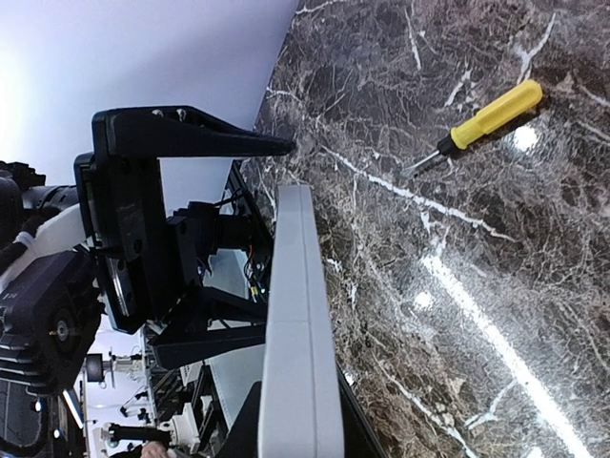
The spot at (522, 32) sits 18.1 centimeters from the camera.
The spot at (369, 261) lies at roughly 33.5 centimeters from the camera.
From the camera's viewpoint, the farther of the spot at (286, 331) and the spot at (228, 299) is the spot at (228, 299).
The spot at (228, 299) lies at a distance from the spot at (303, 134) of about 32.8 centimeters.
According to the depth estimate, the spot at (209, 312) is 19.8 centimeters from the camera.
